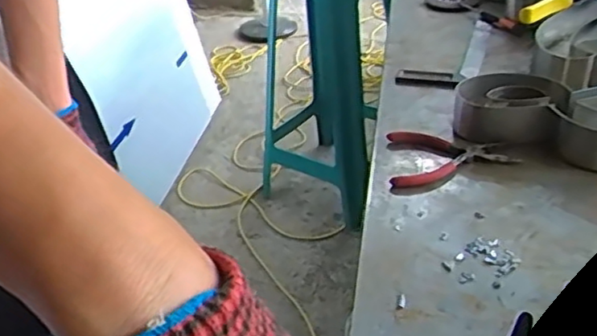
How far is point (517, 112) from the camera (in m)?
0.77
